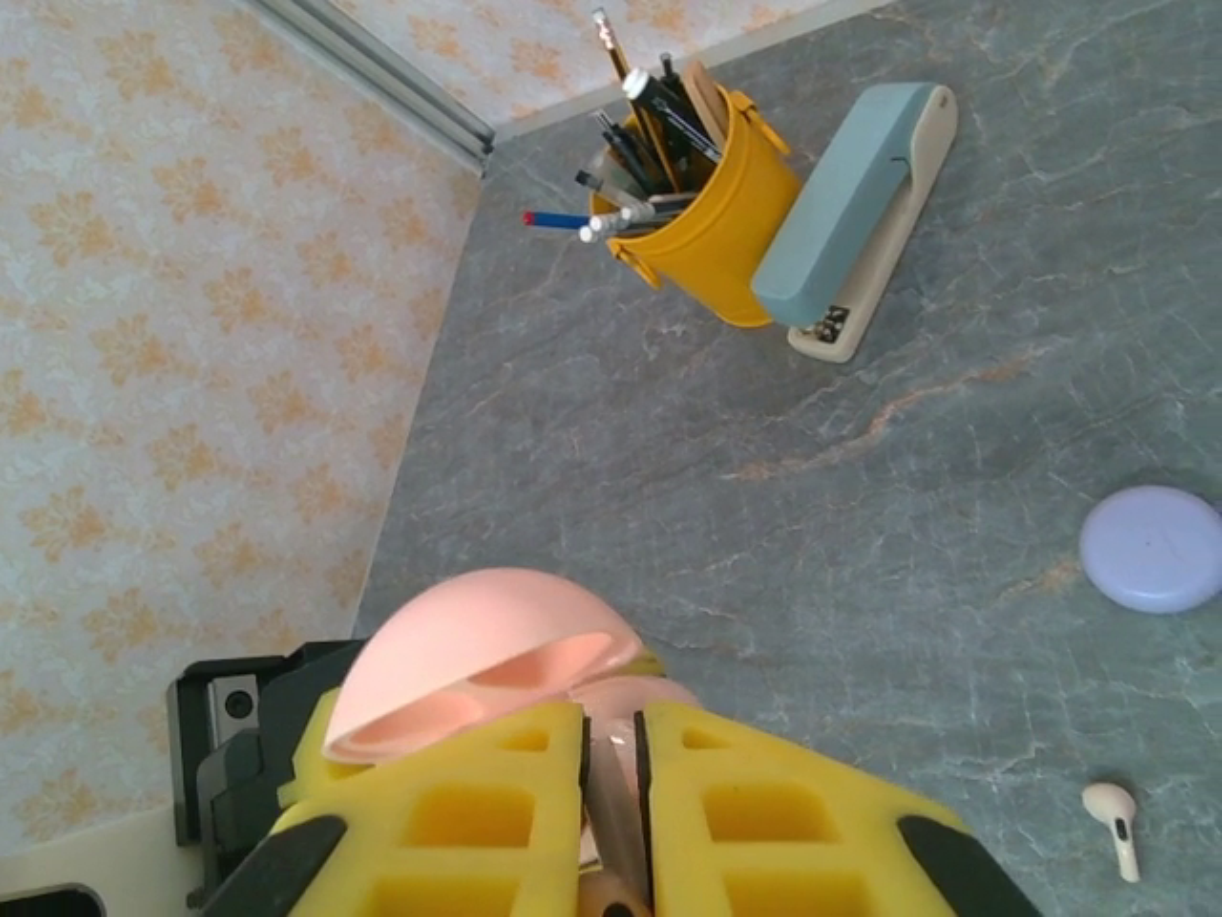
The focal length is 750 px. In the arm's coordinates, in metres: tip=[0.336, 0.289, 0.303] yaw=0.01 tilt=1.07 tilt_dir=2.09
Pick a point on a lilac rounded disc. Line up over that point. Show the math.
Lilac rounded disc: pixel (1152, 539)
Where the gripper would land: (1101, 764)
Error right in the picture ~ 0.039 m
Error up in the picture ~ 0.079 m
Picture right, in the arm's axes = (cos(yaw), sin(yaw)) = (cos(0.01), sin(0.01)) = (1.000, 0.010)
Picture up, in the arm's axes = (-sin(yaw), cos(yaw)) = (-0.010, 1.000)
Move = error right * picture right + error up * picture up = 0.039 * (1.000, 0.010) + 0.079 * (-0.010, 1.000) = (0.038, 0.079) m
New position = tip + move = (0.336, 0.289) + (0.038, 0.079) = (0.374, 0.368) m
Length of the move = sqrt(0.038**2 + 0.079**2) = 0.088 m
Lined up before moving (within 0.02 m)? 0.088 >= 0.02, so no
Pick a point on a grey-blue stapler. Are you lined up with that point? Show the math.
Grey-blue stapler: pixel (825, 272)
Where the gripper would land: (1101, 764)
Error right in the picture ~ -0.060 m
Error up in the picture ~ 0.231 m
Picture right, in the arm's axes = (cos(yaw), sin(yaw)) = (cos(0.01), sin(0.01)) = (1.000, 0.010)
Picture up, in the arm's axes = (-sin(yaw), cos(yaw)) = (-0.010, 1.000)
Move = error right * picture right + error up * picture up = -0.060 * (1.000, 0.010) + 0.231 * (-0.010, 1.000) = (-0.062, 0.230) m
New position = tip + move = (0.336, 0.289) + (-0.062, 0.230) = (0.274, 0.519) m
Length of the move = sqrt((-0.062)**2 + 0.230**2) = 0.238 m
Lined up (within 0.02 m)? 0.238 >= 0.02, so no
